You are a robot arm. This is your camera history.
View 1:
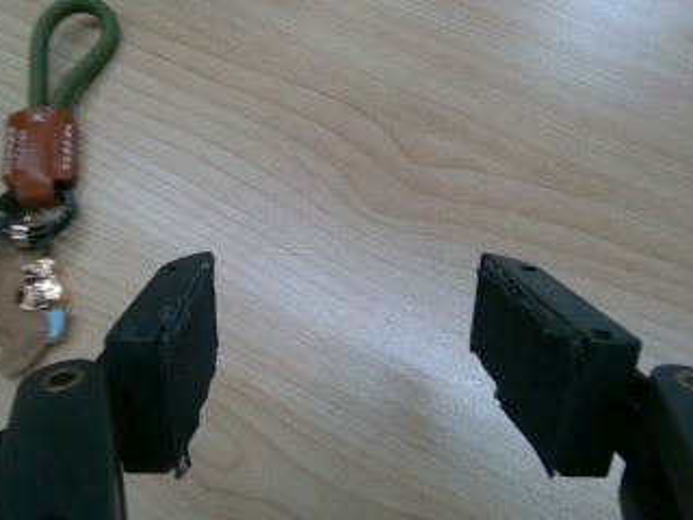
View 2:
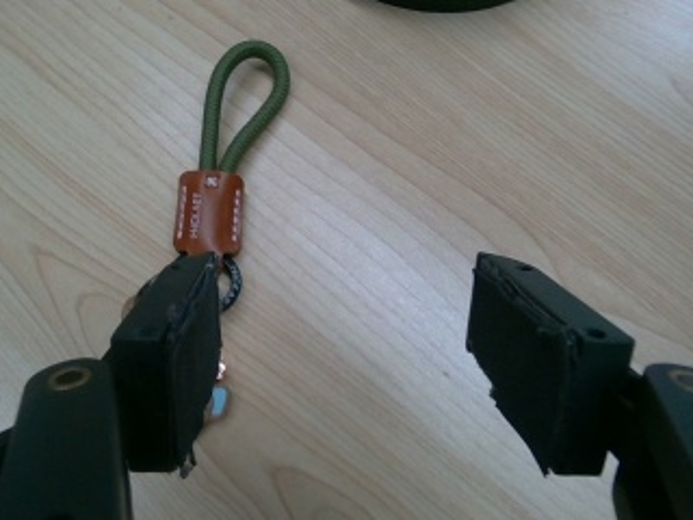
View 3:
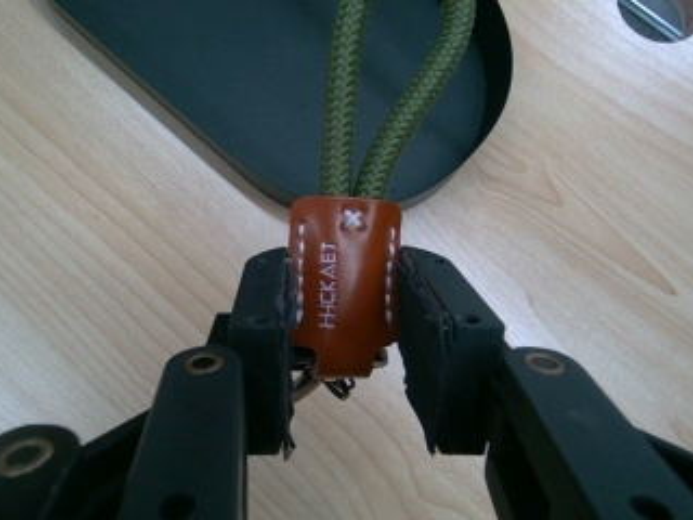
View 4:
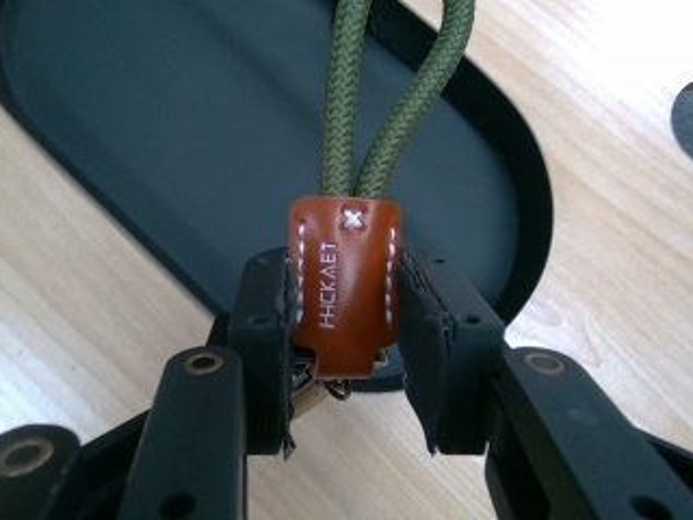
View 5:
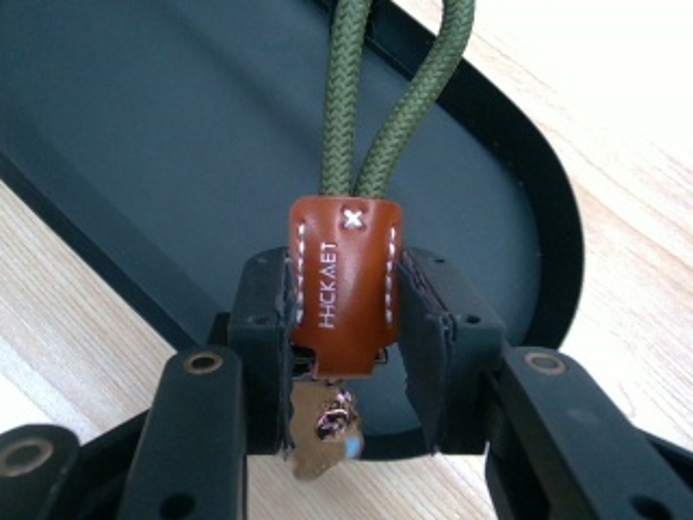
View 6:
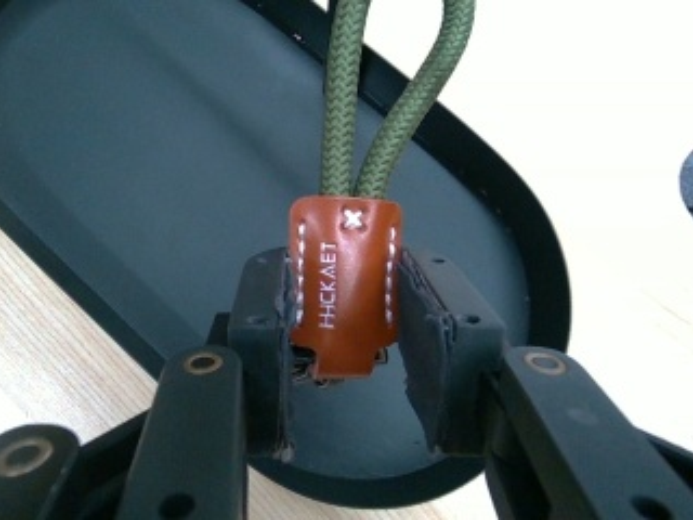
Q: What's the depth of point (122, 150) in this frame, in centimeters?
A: The camera is 20.8 cm from point (122, 150).
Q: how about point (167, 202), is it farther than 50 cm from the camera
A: no
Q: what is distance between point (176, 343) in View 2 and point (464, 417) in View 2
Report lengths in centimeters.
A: Somewhere around 13.1 cm.
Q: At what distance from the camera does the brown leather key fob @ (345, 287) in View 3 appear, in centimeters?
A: About 9.9 cm from the camera.
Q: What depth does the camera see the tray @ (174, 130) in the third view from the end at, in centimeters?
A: Approximately 22.4 cm.
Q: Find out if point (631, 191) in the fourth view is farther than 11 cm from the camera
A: yes
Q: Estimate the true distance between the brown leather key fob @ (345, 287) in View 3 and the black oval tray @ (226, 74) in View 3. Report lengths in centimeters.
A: It comes to 19.7 cm.
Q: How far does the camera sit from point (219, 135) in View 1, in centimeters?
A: It's about 18.3 cm away.
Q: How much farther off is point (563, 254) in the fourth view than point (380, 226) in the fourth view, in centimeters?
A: Approximately 13.1 cm.
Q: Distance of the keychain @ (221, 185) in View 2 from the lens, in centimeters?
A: Somewhere near 17.8 cm.
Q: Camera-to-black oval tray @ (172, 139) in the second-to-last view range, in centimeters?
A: It's 20.3 cm away.
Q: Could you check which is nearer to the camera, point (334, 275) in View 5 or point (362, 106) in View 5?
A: Point (334, 275) in View 5 is nearer the lens.
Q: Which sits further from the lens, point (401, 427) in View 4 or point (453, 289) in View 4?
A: It's point (401, 427) in View 4.
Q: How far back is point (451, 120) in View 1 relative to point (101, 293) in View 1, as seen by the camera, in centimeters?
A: Just about 3.0 cm.
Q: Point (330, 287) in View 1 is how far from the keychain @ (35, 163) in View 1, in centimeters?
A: Looks like 11.7 cm.
